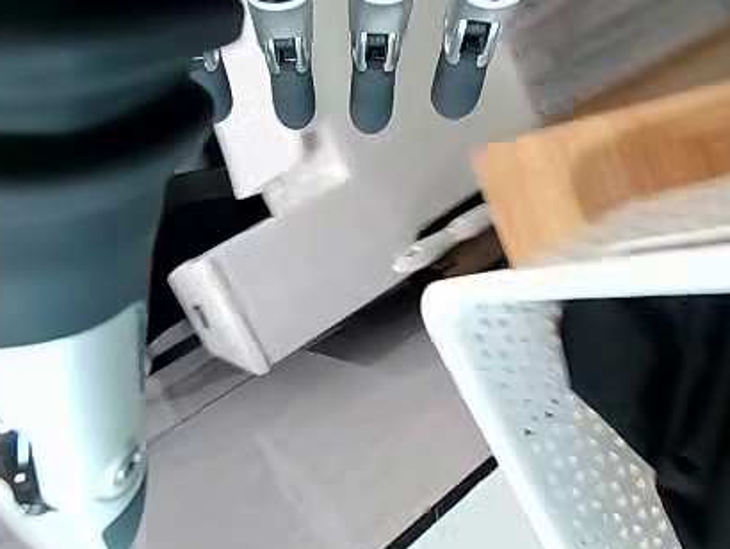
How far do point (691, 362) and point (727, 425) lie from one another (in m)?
0.03

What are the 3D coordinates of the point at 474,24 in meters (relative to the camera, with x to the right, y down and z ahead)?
(0.028, -0.064, 0.144)

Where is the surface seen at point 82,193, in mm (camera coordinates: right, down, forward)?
(-26, -8, 50)

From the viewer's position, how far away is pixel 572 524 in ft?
1.05

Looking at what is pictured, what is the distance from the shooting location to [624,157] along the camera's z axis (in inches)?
15.75

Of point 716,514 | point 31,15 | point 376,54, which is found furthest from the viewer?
point 716,514

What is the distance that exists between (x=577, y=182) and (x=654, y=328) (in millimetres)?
173

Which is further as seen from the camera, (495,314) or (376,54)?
(495,314)

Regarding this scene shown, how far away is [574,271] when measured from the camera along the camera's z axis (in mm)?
270

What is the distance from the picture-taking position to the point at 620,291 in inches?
9.97

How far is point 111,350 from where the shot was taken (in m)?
0.07

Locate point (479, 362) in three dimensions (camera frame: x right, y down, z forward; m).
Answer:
(0.060, 0.046, 0.305)

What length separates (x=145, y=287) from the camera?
0.07 meters

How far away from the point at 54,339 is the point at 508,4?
12.3cm

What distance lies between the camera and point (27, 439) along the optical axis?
0.214 feet

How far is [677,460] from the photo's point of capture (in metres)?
0.29

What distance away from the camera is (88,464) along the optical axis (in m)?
0.07

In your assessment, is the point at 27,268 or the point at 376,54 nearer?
the point at 27,268

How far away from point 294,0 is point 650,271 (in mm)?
186

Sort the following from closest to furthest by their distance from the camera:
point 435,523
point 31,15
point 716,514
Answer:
point 31,15
point 716,514
point 435,523

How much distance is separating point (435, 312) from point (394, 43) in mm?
183

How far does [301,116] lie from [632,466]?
0.28 m

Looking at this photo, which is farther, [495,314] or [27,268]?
[495,314]
